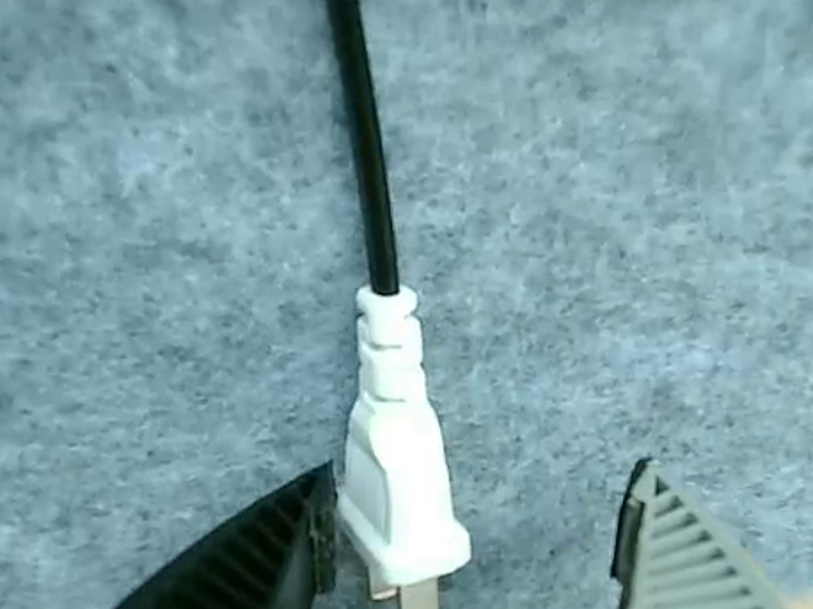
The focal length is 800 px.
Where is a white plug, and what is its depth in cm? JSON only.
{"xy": [394, 498], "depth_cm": 11.4}
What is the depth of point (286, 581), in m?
0.102
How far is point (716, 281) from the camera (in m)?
0.119
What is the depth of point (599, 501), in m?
0.136
